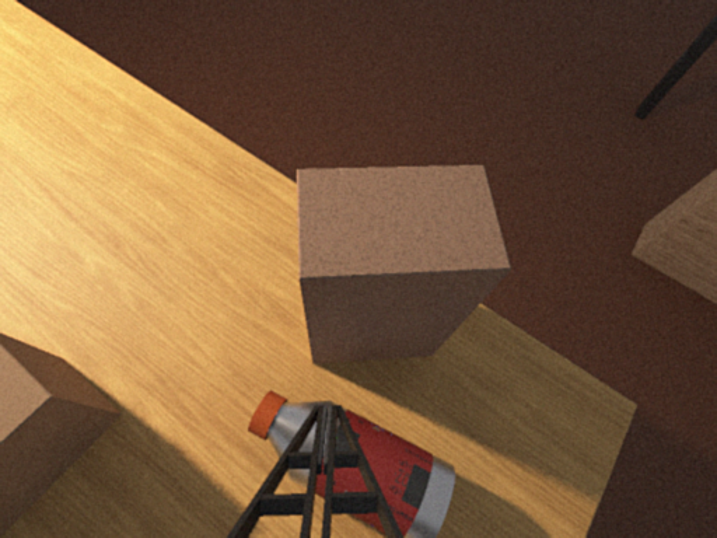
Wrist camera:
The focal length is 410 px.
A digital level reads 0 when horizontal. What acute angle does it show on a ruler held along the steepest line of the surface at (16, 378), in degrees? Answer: Roughly 0°
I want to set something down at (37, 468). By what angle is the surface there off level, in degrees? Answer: Roughly 90°
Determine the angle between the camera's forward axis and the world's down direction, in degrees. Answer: Roughly 26°
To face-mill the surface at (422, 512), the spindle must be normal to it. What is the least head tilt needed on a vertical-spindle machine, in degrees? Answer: Roughly 15°
